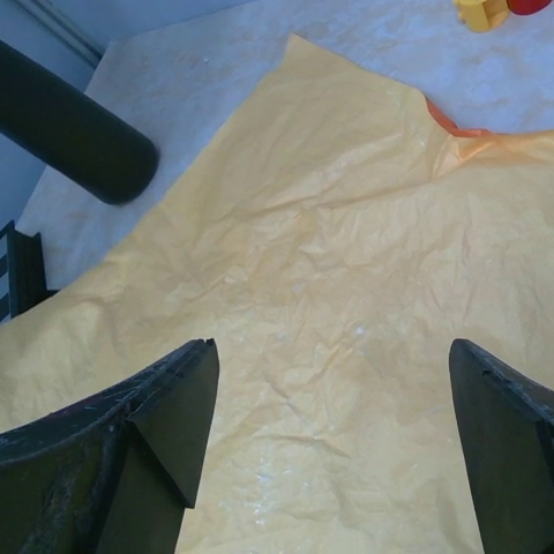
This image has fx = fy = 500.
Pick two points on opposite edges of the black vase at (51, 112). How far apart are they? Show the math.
Physical span ≈ 8.2 cm
Endpoints: (27, 149), (70, 85)
Span in pixels = √((70 − 27)² + (149 − 85)²) = 77 px
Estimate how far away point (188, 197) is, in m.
0.55
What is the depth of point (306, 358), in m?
0.40
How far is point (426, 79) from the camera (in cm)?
45.3
